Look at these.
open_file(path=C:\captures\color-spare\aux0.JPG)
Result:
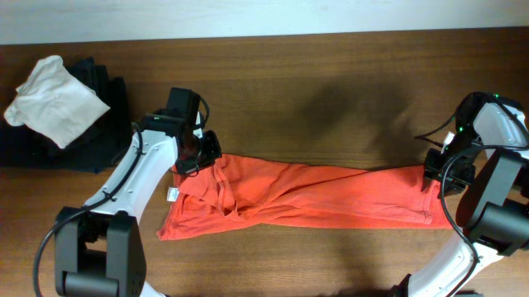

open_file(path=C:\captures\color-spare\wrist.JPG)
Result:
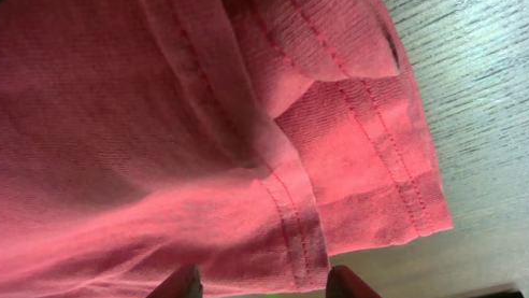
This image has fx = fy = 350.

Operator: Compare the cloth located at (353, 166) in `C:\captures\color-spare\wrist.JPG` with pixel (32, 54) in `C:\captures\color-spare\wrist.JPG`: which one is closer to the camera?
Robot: Pixel (32, 54) in `C:\captures\color-spare\wrist.JPG`
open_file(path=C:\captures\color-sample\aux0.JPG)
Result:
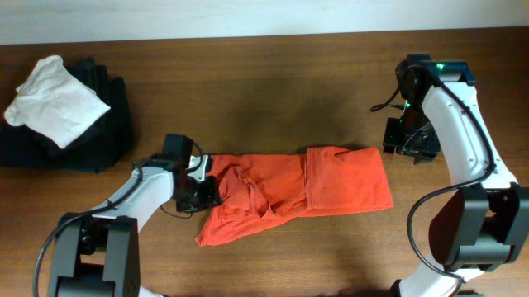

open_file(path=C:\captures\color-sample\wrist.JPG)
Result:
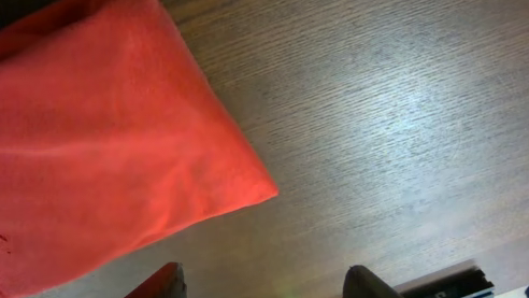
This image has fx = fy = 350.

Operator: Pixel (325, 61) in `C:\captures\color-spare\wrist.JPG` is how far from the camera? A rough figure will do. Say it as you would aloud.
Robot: Eighty-five millimetres
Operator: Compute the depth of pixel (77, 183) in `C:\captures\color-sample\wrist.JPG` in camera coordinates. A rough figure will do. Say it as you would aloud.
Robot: One hundred ninety-three millimetres
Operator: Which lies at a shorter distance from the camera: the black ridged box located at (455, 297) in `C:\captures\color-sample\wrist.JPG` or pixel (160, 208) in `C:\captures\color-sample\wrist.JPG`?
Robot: Pixel (160, 208) in `C:\captures\color-sample\wrist.JPG`
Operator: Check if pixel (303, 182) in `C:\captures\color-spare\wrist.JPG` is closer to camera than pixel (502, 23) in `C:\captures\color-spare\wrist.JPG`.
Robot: No
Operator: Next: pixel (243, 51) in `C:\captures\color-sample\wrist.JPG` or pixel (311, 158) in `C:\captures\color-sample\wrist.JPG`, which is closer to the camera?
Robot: Pixel (243, 51) in `C:\captures\color-sample\wrist.JPG`
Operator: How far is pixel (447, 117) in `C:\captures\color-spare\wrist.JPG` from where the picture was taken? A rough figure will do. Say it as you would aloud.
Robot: One hundred eighteen millimetres
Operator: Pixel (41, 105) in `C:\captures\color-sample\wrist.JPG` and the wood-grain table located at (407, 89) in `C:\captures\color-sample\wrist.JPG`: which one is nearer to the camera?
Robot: Pixel (41, 105) in `C:\captures\color-sample\wrist.JPG`
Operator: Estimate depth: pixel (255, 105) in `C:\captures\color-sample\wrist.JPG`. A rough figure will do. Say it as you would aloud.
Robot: Two hundred twenty millimetres
